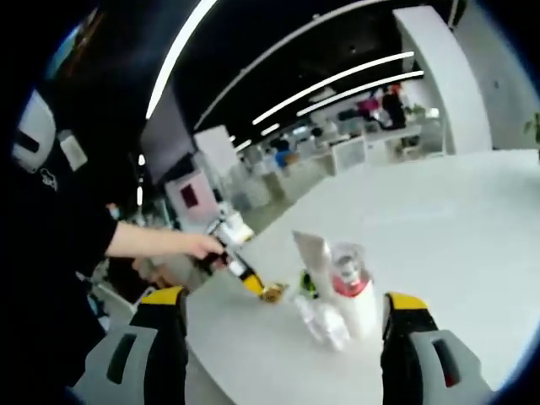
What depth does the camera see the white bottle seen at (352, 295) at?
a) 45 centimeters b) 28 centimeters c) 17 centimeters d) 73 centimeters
c
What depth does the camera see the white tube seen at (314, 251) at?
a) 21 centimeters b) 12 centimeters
a
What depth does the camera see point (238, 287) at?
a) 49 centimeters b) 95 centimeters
a
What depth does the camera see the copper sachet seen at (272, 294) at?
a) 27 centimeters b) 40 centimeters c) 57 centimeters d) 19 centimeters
b
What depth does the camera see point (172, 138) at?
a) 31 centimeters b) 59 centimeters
b
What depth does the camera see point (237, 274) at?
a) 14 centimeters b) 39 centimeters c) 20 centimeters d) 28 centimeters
b
